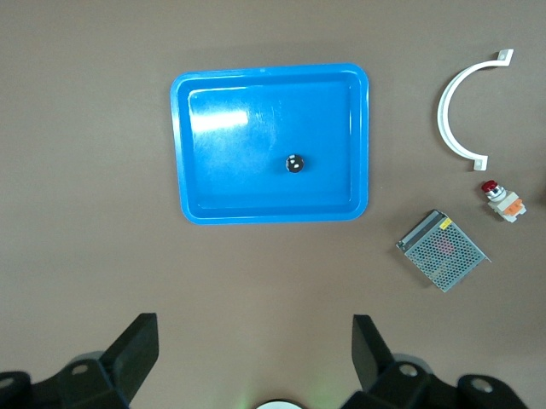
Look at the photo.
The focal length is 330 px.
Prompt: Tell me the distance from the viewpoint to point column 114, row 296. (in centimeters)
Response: 67.2 centimeters.

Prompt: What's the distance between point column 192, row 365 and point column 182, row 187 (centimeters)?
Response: 38.5 centimeters.

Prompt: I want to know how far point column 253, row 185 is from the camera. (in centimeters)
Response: 61.3 centimeters.

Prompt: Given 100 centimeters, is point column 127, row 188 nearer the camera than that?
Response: Yes.

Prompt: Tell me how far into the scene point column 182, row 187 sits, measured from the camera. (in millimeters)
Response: 597 millimeters.

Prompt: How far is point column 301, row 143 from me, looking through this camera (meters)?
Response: 0.595 meters.

